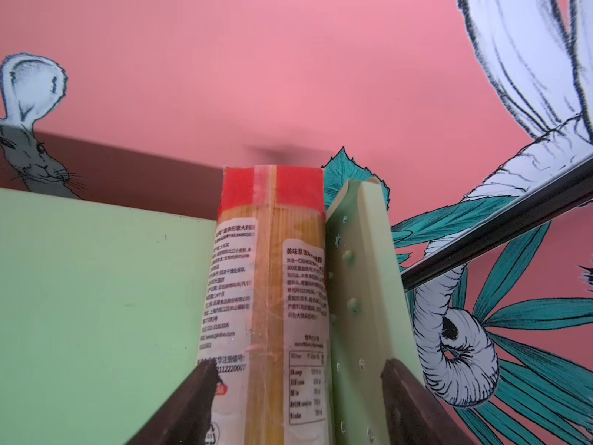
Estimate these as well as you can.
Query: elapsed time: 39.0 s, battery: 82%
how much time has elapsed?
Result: 39.0 s
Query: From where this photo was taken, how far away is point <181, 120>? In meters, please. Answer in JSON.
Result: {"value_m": 0.278}
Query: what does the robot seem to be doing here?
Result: picking up or placing a food packet
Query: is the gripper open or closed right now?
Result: it's open
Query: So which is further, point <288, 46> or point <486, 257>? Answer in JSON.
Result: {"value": "point <486, 257>"}
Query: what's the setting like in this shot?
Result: it's a pale green surface with a raised side, in front of a pink backdrop with plant and animal drawings.
